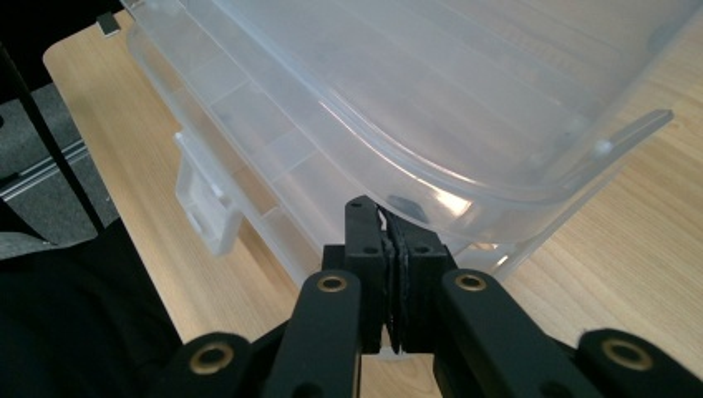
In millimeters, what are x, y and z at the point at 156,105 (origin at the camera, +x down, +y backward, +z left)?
(-101, -386, 209)

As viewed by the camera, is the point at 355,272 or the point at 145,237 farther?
the point at 145,237

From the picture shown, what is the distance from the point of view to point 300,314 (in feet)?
0.200

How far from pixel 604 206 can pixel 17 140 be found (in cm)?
179.9

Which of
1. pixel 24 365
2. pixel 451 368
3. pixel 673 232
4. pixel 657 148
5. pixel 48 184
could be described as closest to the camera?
pixel 451 368

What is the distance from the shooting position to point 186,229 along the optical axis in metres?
0.307

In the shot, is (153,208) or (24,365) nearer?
(24,365)

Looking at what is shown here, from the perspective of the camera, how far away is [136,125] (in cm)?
37.4

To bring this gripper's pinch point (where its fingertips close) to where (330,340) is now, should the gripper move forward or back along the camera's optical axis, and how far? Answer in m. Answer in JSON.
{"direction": "back", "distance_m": 0.057}

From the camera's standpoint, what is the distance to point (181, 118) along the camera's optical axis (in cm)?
23.7

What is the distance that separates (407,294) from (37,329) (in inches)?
11.61

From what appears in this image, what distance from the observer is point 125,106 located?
391 mm

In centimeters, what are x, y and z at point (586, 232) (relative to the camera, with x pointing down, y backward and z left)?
(2.5, -26.7, -17.5)

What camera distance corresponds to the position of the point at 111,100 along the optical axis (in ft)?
1.306

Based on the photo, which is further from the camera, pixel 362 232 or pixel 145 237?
pixel 145 237

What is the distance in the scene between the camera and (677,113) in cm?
31.0

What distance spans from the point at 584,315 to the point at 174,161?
361 millimetres

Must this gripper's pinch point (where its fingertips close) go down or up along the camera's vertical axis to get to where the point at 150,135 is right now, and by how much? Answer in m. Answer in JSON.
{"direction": "up", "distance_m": 0.072}

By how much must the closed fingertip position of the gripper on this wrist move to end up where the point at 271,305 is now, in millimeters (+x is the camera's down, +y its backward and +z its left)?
(73, -154, 68)

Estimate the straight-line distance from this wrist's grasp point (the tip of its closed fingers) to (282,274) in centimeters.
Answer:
18.4

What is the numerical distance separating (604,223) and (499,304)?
0.264 metres

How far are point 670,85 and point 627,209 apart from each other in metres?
0.144

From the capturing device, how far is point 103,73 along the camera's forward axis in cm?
42.4

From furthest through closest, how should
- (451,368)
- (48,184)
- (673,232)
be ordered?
(48,184) > (673,232) > (451,368)

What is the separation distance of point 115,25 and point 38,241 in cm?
28.4

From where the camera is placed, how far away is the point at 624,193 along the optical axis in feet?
0.916

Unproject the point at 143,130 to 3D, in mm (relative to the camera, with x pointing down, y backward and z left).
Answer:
(-71, -370, 214)
